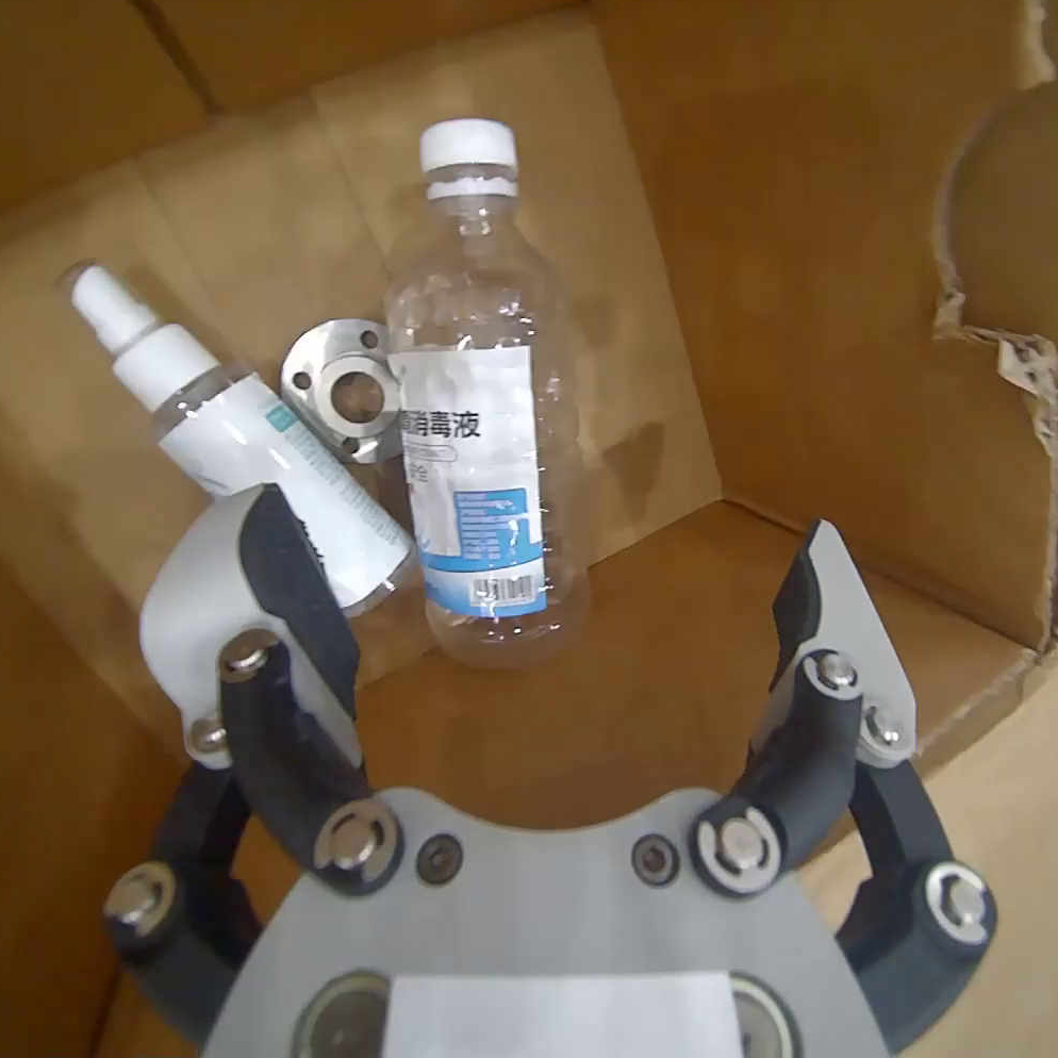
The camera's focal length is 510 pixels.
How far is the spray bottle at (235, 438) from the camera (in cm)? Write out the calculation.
Physical span: about 14.8 cm
Edge pixels: (74, 272), (387, 594)
Span in the image = sqrt((387 - 74)^2 + (594 - 272)^2) = 449 px
Depth = focal length * physical span / span in the image = 510 * 14.8 / 449 = 16.8 cm
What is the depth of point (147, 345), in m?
0.15
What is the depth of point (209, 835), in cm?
7.0
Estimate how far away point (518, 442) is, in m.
0.17
